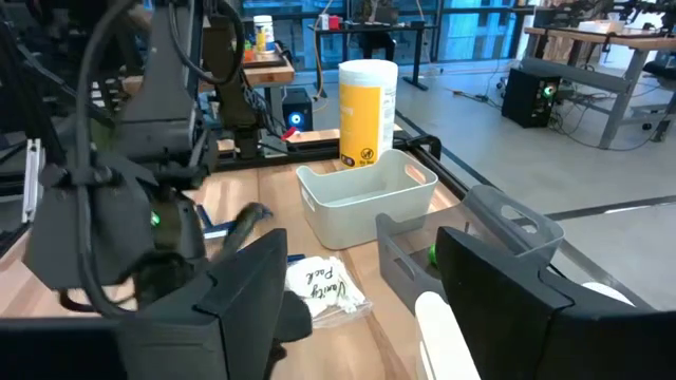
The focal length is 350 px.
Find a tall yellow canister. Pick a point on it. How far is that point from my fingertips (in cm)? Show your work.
Where the fingertips would meet: pixel (369, 247), depth ≈ 10.9 cm
Tall yellow canister: pixel (367, 75), depth ≈ 59.2 cm
Forward = object depth - fingertip depth = 59.2 - 10.9 = 48.3 cm
Right of the fingertips ≈ 4.2 cm
Down from the fingertips ≈ -21.3 cm
Distance = √(forward² + right² + down²) = √(48.3² + 4.2² + (-21.3)²) = 53.0 cm
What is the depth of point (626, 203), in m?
2.178
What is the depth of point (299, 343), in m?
0.370
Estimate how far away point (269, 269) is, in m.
0.085
